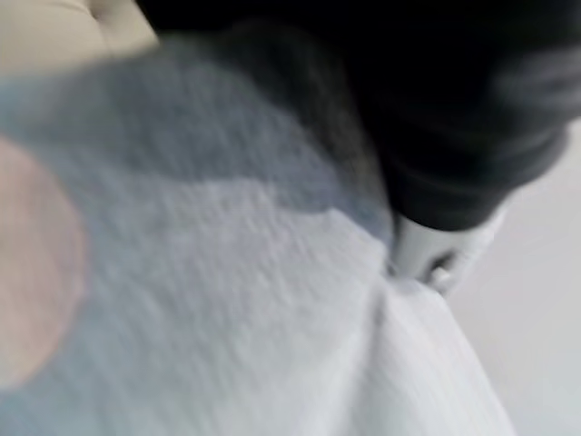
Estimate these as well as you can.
Q: Distance of the point at (168, 213) from camera < 4.7 inches? Format: JSON
A: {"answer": true}
Q: Please tell me the depth of the point at (84, 170) as seen from the camera. Report lengths in inches. Format: JSON
A: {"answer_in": 2.5}
Q: Which has the lower depth value, the point at (134, 228) or the point at (174, 35)? Format: JSON
A: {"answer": "point at (134, 228)"}
